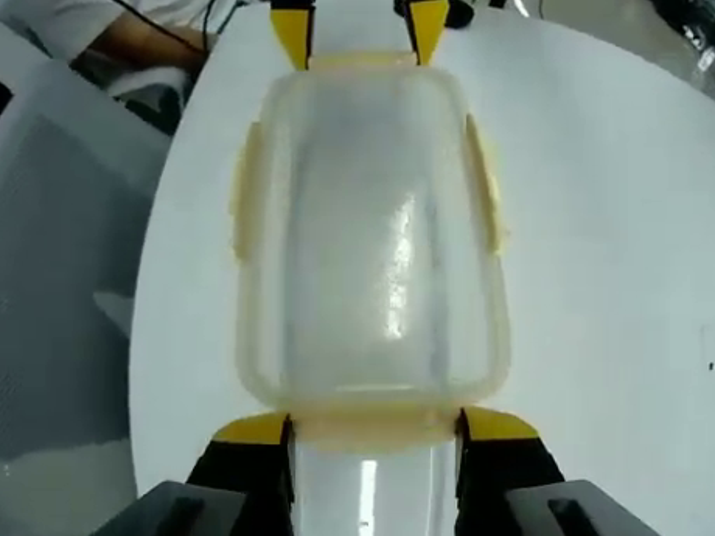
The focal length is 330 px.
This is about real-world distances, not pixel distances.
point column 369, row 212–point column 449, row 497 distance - 212mm
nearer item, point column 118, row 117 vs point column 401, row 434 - Point column 401, row 434
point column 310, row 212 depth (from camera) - 201mm
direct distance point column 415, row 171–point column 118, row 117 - 284mm
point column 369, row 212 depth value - 198mm
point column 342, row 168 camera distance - 204mm
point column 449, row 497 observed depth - 190mm
